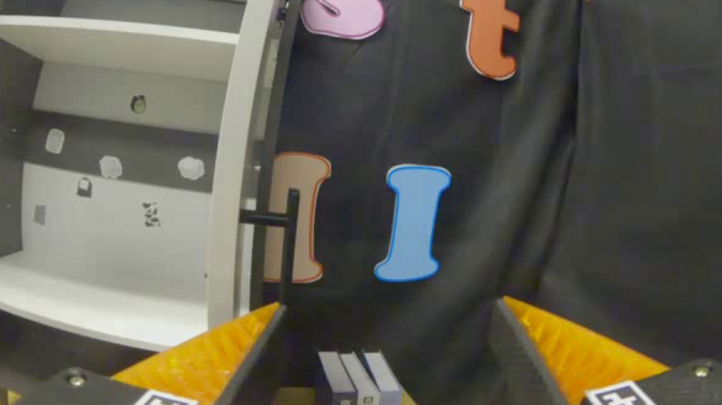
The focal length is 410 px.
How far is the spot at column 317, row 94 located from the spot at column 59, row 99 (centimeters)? The distance is about 61.4 centimeters.
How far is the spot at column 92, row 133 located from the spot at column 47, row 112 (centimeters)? The distance is about 13.9 centimeters.
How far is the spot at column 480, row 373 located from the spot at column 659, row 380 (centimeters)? The distance is about 114.0 centimeters.
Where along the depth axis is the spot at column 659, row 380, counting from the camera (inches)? Its depth is about 2.8 inches.
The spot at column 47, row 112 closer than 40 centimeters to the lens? No
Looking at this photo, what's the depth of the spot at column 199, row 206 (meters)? Depth: 0.805 meters.
